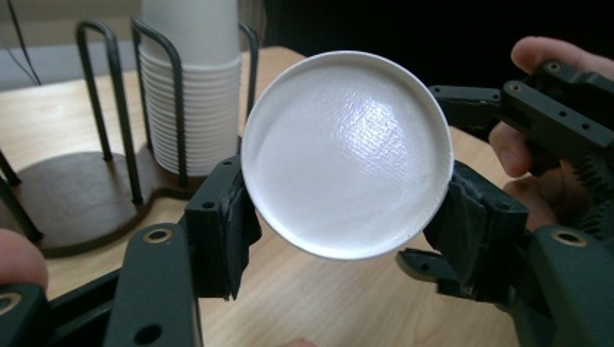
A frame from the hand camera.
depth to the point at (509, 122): 15.5 centimeters
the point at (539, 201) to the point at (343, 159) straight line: 14.7 centimeters
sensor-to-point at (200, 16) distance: 20.6 centimeters
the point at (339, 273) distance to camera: 23.7 centimeters
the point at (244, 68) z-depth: 51.9 centimeters
